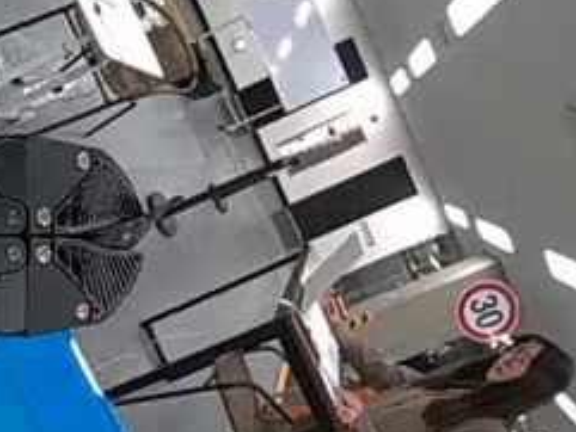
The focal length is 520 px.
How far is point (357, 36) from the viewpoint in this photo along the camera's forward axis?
615.0 cm

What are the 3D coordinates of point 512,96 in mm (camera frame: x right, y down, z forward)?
(1732, -920, 3939)

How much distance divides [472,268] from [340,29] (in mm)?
3144

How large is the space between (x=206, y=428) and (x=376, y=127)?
173.06 inches

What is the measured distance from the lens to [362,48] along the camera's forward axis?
6.176 metres

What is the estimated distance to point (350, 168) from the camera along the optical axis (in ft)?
20.905

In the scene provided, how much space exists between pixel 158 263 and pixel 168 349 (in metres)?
0.692

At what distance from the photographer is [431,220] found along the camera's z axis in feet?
21.022

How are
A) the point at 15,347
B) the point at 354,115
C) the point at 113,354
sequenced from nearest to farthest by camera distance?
the point at 15,347
the point at 113,354
the point at 354,115

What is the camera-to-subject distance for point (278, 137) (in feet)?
20.680

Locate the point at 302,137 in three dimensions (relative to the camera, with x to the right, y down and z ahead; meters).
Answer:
(0.182, -0.950, 6.314)

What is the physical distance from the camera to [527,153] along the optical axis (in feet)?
13.453

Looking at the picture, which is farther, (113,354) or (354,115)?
(354,115)

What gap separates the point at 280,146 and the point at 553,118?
11.096 ft

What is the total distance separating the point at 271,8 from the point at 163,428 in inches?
165.10

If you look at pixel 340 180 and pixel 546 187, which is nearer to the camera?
pixel 546 187

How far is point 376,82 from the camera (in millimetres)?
6334

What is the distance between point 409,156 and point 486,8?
282.5 cm

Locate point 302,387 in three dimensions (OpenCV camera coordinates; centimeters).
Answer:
(3.9, 45.3, 134.9)

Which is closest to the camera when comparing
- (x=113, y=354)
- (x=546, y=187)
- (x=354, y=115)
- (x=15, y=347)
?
(x=15, y=347)

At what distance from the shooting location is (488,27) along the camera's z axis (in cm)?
383.7

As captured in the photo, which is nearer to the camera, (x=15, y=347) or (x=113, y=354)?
(x=15, y=347)

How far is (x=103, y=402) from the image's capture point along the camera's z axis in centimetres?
66.4
